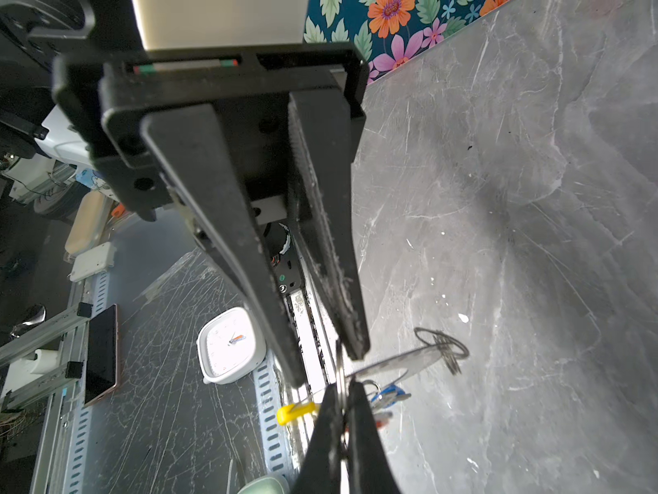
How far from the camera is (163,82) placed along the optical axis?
0.080 metres

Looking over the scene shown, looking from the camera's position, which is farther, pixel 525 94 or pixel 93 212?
pixel 93 212

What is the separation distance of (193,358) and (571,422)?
0.527 m

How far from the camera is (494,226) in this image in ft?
1.270

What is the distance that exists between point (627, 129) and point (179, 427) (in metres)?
0.782

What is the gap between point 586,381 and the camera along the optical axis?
29.2 cm

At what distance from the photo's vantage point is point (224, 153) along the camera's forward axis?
7.9cm

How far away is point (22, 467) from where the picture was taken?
590 millimetres

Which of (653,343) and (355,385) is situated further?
(653,343)

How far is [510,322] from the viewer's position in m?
0.339

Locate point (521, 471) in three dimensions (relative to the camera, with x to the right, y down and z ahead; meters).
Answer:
(0.202, 0.221, 0.288)

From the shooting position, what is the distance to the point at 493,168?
0.418 metres

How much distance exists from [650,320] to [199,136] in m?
0.454

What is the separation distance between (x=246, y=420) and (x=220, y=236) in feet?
1.398

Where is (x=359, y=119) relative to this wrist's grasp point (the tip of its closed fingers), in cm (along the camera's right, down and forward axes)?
(0.9, -10.0, 2.3)

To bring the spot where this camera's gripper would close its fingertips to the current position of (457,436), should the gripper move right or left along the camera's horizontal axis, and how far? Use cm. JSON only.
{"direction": "right", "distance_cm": 14.5}

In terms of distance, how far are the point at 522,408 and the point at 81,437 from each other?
2.284 feet

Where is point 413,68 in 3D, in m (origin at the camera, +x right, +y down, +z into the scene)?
(0.179, -0.353, 0.566)

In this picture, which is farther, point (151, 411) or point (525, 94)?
point (151, 411)

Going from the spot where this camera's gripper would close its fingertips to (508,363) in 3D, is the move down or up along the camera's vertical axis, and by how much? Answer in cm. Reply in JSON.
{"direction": "down", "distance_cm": 8.2}

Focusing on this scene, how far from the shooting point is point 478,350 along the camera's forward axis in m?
0.341

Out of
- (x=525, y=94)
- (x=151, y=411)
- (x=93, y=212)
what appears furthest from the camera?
(x=93, y=212)

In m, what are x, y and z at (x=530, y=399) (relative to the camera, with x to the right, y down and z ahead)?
(0.227, 0.160, 0.305)

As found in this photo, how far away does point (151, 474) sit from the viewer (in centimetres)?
44.4

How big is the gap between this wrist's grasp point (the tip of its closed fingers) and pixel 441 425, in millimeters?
306

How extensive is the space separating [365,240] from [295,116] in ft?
1.243

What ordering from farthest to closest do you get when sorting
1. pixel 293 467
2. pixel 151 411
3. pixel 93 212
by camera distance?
pixel 93 212 → pixel 151 411 → pixel 293 467
